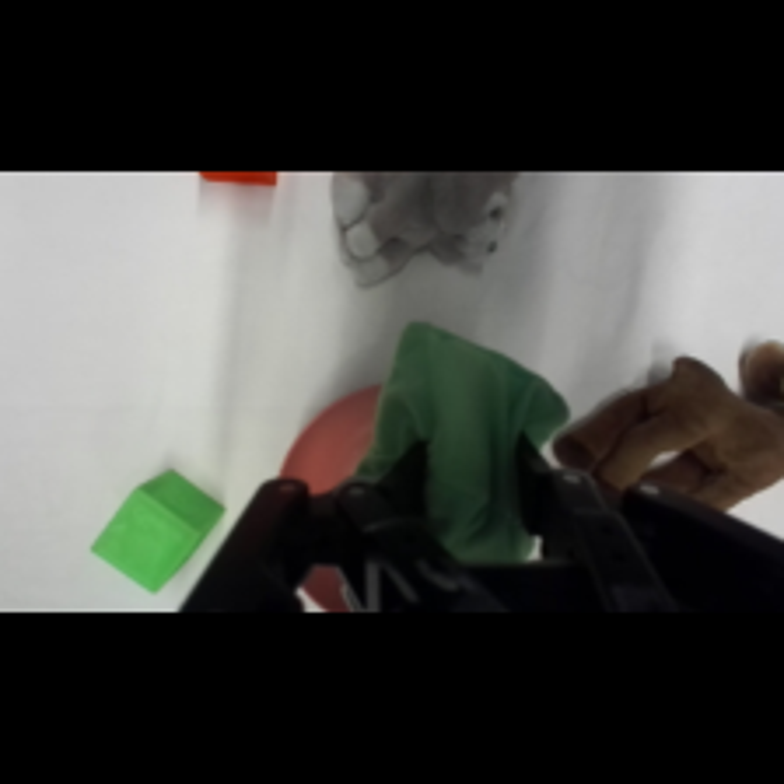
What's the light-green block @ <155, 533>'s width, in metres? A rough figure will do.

0.06 metres

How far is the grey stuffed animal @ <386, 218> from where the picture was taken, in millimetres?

278 millimetres

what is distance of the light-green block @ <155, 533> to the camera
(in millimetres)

298 millimetres

